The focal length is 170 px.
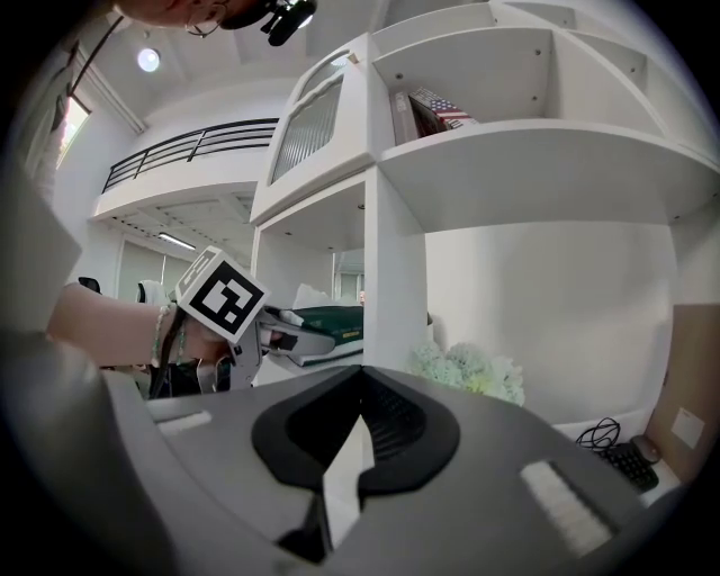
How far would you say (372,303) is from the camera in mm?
155

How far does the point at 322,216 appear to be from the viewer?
0.862 feet

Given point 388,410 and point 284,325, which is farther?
point 284,325

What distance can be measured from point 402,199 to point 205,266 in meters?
0.249

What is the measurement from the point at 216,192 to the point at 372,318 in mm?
2769

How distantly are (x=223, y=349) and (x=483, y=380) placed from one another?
28.1cm

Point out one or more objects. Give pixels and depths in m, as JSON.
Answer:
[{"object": "pack", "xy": [332, 318], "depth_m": 0.240}, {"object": "white divider", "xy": [394, 282], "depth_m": 0.184}]

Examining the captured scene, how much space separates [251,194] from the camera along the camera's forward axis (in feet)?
7.033

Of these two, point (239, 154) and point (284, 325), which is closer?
point (284, 325)

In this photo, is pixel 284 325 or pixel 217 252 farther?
pixel 284 325

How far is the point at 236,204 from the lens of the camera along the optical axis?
2236 millimetres

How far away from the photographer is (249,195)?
7.091 ft

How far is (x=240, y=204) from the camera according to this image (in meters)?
2.311

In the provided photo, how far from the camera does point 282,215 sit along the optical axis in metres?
0.264

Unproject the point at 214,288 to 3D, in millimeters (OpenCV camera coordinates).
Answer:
(-131, 3, 123)

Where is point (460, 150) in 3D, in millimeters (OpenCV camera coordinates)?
(100, -136, 130)

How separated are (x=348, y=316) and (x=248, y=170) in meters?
2.291

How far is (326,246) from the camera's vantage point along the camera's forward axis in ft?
1.403
